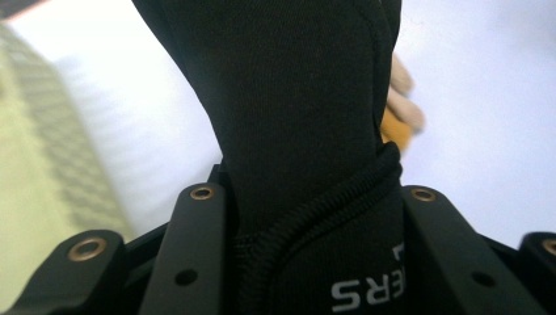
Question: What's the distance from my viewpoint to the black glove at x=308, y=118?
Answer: 69 mm

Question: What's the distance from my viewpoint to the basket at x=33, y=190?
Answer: 212 mm

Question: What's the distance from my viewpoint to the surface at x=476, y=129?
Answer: 226 mm

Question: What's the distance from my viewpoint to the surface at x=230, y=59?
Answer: 71 mm

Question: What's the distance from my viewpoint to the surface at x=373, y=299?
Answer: 64 mm

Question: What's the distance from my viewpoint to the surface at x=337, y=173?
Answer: 70 mm

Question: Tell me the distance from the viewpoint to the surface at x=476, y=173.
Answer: 214 mm

